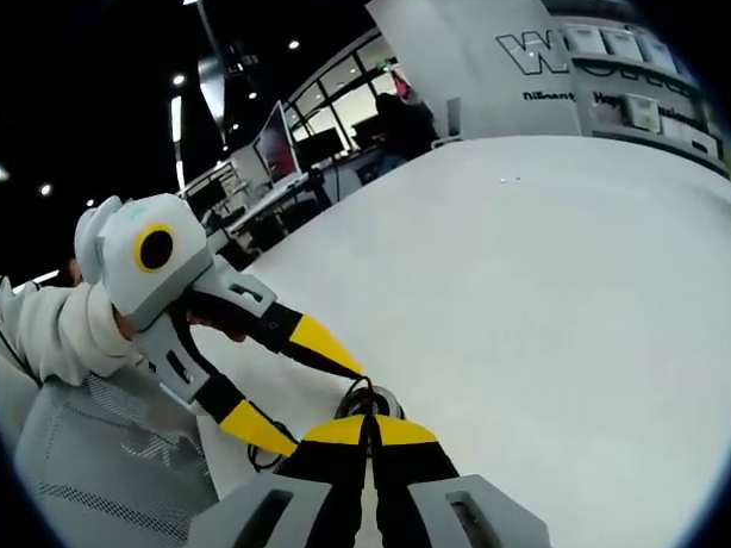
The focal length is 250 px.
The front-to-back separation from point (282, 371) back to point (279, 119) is 36 centimetres.
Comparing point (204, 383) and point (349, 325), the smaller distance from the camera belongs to point (204, 383).
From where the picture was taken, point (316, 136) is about 235 centimetres away.
